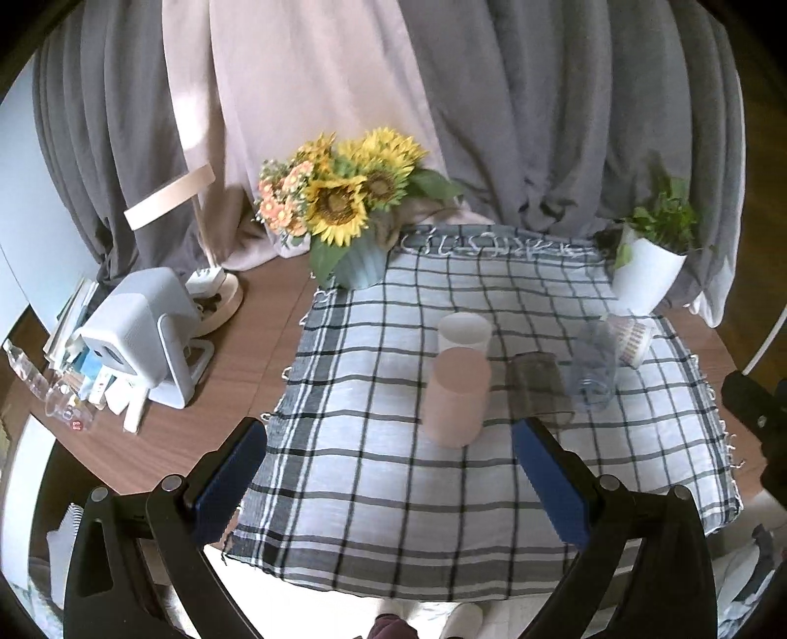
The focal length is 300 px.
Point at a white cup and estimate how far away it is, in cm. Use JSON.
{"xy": [460, 329], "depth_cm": 37.1}
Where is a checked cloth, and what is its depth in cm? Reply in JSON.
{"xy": [353, 504], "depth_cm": 28.8}
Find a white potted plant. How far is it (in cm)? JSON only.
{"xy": [643, 285], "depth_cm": 39.7}
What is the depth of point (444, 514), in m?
0.272
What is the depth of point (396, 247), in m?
0.612
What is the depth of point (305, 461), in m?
0.326
